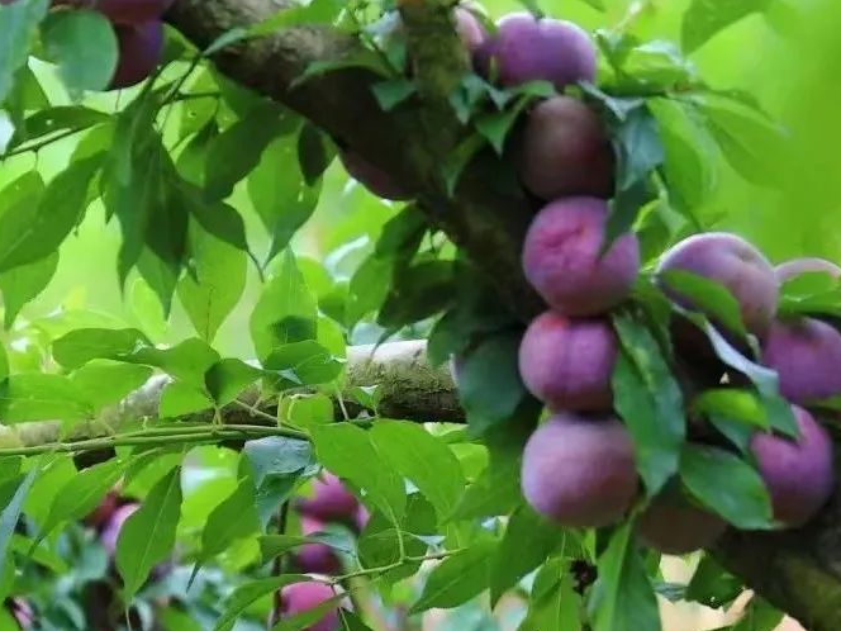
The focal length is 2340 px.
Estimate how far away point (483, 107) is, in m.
0.863
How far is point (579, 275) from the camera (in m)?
0.829
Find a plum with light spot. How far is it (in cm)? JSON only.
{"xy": [725, 274], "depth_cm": 83.7}
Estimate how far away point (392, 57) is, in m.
0.876
